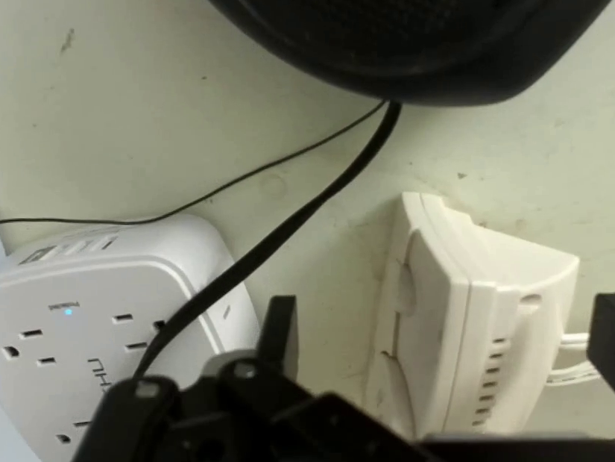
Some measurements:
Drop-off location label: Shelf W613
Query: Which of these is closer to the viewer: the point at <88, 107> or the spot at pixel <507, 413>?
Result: The spot at pixel <507, 413>.
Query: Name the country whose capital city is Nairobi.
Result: Nairobi is the capital of Kenya.
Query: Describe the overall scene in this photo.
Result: A white power strip with several outlets and a cream-colored plastic device sit on a pale, slightly marked surface. A rounded black object is at the top, with a thick black cord and a thinner dark wire running from near it. Black gripper parts show along the bottom and right edge.
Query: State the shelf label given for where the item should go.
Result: The item should go to shelf W613.
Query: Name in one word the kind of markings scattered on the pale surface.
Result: Specks
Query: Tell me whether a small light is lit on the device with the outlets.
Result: Yes, it is lit.
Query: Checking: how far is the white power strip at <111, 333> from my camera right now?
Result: 20.7 cm.
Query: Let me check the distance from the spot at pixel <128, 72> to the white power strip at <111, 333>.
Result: 9.6 cm.
